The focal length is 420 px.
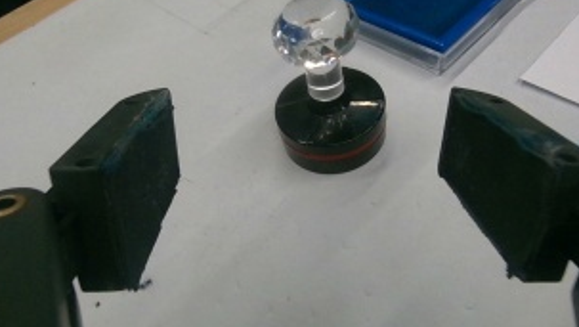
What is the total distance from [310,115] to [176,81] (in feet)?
0.370

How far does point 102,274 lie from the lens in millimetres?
78

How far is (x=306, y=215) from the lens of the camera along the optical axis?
0.188 metres

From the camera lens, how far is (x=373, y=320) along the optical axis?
15.6 centimetres

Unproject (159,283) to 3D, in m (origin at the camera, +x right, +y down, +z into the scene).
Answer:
(-0.056, 0.052, 0.181)

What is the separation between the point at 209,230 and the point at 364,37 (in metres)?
0.147

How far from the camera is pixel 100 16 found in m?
0.334

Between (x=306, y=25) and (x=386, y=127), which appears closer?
(x=306, y=25)

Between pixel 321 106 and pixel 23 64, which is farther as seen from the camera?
pixel 23 64

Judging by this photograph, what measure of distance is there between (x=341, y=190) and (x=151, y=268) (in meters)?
0.092

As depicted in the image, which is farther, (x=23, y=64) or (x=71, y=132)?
(x=23, y=64)

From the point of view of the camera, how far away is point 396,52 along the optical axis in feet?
0.775

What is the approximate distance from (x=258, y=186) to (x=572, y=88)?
0.160 m

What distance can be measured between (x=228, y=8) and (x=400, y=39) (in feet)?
0.456

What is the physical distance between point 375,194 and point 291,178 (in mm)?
41

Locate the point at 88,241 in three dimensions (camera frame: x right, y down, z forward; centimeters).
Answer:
(-3.6, 1.4, 7.6)

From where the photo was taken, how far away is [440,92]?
0.706 feet

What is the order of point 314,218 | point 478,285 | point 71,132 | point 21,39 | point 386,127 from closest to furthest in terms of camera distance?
point 478,285, point 314,218, point 386,127, point 71,132, point 21,39

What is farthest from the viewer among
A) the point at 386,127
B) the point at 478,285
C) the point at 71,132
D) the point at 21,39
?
the point at 21,39

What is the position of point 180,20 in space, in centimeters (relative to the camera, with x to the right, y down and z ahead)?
(-8.2, -10.8, 30.7)

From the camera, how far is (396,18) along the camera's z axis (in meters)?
0.236

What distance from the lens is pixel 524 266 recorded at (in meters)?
0.081

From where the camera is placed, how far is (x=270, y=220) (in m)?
0.189
